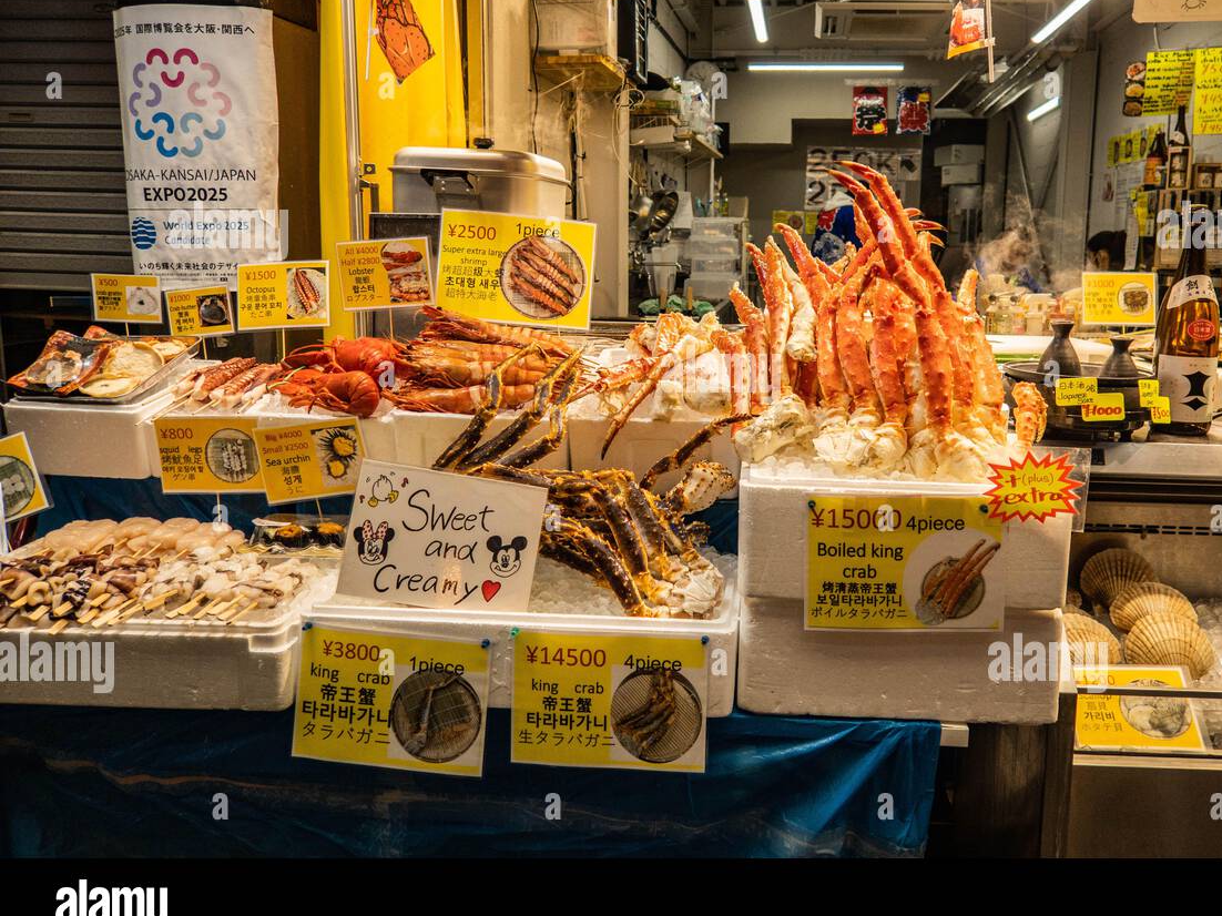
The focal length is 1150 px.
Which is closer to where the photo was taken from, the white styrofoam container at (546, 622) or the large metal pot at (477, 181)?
white styrofoam container
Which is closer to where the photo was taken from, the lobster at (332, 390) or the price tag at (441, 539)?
price tag
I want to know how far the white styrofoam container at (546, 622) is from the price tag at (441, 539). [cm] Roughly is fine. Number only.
19
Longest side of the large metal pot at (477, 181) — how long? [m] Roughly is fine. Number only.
0.44
